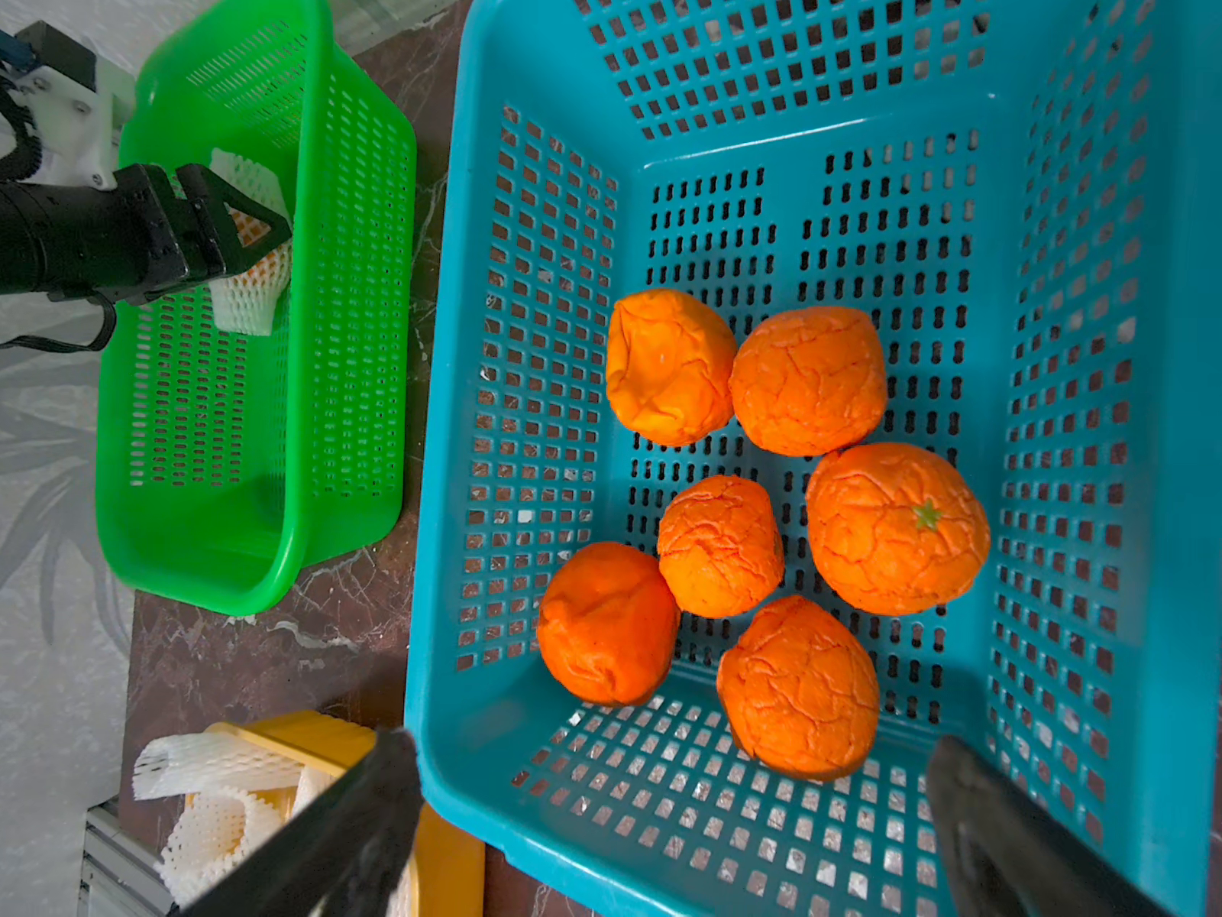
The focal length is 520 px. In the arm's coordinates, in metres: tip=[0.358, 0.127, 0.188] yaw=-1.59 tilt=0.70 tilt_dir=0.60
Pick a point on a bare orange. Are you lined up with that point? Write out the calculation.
Bare orange: at (722, 565)
Where the gripper would land if it went straight down: (811, 620)
Gap right in the picture ≈ -0.033 m
Gap up in the picture ≈ 0.021 m
Picture right, in the arm's axes = (cos(yaw), sin(yaw)) = (cos(-1.59), sin(-1.59)) = (-0.019, -1.000)
Picture up, in the arm's axes = (-sin(yaw), cos(yaw)) = (1.000, -0.019)
Move = gap right × picture right + gap up × picture up = -0.033 × (-0.019, -1.000) + 0.021 × (1.000, -0.019) = (0.022, 0.033) m
New position = tip + move = (0.358, 0.127) + (0.022, 0.033) = (0.380, 0.160) m
Distance to move = √(0.022² + 0.033²) = 0.040 m
Lined up (within 0.02 m)? 0.040 ≥ 0.02, so no
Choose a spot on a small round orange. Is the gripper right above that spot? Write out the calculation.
Small round orange: at (610, 613)
Where the gripper would land if it went straight down: (811, 620)
Gap right in the picture ≈ -0.084 m
Gap up in the picture ≈ -0.001 m
Picture right, in the arm's axes = (cos(yaw), sin(yaw)) = (cos(-1.59), sin(-1.59)) = (-0.019, -1.000)
Picture up, in the arm's axes = (-sin(yaw), cos(yaw)) = (1.000, -0.019)
Move = gap right × picture right + gap up × picture up = -0.084 × (-0.019, -1.000) + (-0.001) × (1.000, -0.019) = (0.001, 0.084) m
New position = tip + move = (0.358, 0.127) + (0.001, 0.084) = (0.359, 0.211) m
Distance to move = √(0.001² + 0.084²) = 0.084 m
Lined up (within 0.02 m)? 0.084 ≥ 0.02, so no
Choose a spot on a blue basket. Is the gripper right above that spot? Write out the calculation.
Blue basket: at (971, 166)
Where the gripper would land if it went straight down: (811, 620)
Gap right in the picture ≈ 0.067 m
Gap up in the picture ≈ 0.188 m
Picture right, in the arm's axes = (cos(yaw), sin(yaw)) = (cos(-1.59), sin(-1.59)) = (-0.019, -1.000)
Picture up, in the arm's axes = (-sin(yaw), cos(yaw)) = (1.000, -0.019)
Move = gap right × picture right + gap up × picture up = 0.067 × (-0.019, -1.000) + 0.188 × (1.000, -0.019) = (0.187, -0.071) m
New position = tip + move = (0.358, 0.127) + (0.187, -0.071) = (0.545, 0.056) m
Distance to move = √(0.187² + (-0.071)²) = 0.200 m
Lined up (within 0.02 m)? 0.200 ≥ 0.02, so no
